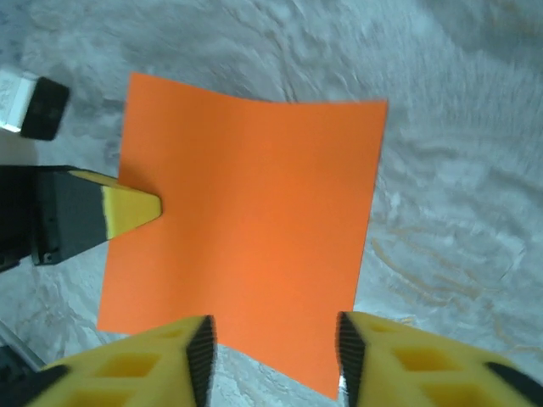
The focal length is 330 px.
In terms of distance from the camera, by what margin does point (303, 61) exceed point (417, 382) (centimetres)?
about 18.4 centimeters
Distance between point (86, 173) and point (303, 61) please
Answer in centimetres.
about 17.7 centimeters
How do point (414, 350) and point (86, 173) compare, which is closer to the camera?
point (414, 350)
